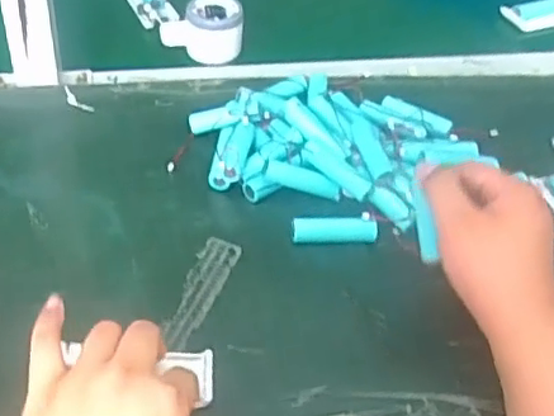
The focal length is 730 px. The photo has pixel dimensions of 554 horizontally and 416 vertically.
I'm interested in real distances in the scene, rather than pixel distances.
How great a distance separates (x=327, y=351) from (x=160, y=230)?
0.169 metres

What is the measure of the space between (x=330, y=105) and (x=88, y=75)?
0.240 metres

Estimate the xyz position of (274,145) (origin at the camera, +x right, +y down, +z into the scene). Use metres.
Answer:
(-0.002, -0.054, 0.628)

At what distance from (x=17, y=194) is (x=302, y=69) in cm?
30.3

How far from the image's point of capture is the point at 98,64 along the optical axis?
123.3cm

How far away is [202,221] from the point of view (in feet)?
1.963

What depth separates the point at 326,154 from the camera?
24.58 inches

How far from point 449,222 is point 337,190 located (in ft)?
0.429

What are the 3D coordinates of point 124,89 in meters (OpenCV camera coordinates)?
(-0.145, -0.113, 0.683)

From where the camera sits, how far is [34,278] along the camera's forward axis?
1.774 ft

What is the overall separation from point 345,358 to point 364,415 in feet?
0.141

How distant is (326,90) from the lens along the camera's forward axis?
0.690m

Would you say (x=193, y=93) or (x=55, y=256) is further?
(x=193, y=93)

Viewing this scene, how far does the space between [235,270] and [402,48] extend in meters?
0.655

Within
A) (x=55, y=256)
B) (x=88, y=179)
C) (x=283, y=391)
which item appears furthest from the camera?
(x=88, y=179)

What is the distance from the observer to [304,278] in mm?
563

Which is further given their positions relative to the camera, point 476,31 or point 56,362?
point 476,31

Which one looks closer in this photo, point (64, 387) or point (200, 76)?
point (64, 387)

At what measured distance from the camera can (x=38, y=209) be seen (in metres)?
0.590

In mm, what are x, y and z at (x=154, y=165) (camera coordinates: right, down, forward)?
(-108, -37, 632)

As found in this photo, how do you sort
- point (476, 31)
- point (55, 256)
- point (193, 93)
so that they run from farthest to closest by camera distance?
1. point (476, 31)
2. point (193, 93)
3. point (55, 256)

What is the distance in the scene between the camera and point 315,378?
0.501 meters

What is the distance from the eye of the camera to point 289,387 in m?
0.493
